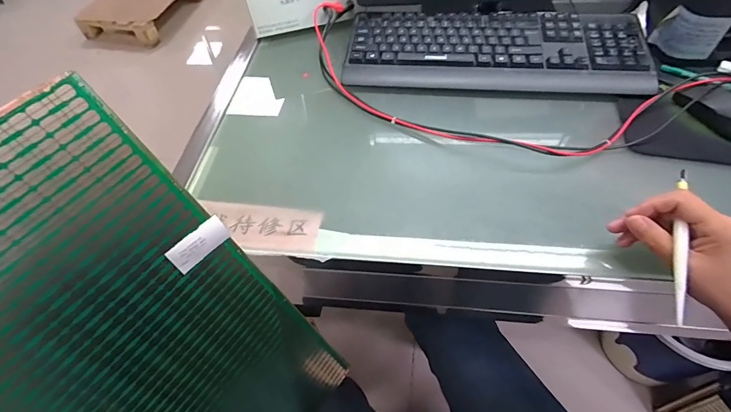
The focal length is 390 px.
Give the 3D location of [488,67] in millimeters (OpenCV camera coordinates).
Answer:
(177, -200, 556)

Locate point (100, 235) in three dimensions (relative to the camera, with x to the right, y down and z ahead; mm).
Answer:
(-213, 23, 309)

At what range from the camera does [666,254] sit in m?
0.340

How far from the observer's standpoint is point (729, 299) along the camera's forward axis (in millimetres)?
322

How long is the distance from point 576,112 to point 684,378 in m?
0.758

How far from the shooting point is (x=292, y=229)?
0.448 m

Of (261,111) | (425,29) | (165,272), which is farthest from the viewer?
(261,111)

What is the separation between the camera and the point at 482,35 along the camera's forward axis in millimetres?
586

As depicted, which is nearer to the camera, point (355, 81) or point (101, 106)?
point (101, 106)

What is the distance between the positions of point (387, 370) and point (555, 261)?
0.743 m

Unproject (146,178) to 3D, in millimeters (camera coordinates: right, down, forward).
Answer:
(-182, -23, 321)

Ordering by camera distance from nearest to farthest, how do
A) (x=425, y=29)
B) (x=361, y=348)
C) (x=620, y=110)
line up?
1. (x=620, y=110)
2. (x=425, y=29)
3. (x=361, y=348)

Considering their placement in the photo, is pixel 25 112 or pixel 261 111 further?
pixel 261 111

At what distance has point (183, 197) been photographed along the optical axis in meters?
0.348

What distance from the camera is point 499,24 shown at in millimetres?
596

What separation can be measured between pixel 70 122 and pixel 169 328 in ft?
0.664

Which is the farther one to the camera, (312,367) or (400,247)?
(312,367)

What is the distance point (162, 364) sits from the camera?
37.5 cm

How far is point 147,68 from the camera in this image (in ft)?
7.634

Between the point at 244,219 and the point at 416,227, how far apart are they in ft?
0.728

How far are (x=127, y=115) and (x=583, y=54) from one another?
2.468 metres

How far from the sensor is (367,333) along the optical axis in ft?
3.405

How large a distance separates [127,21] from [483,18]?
2300mm
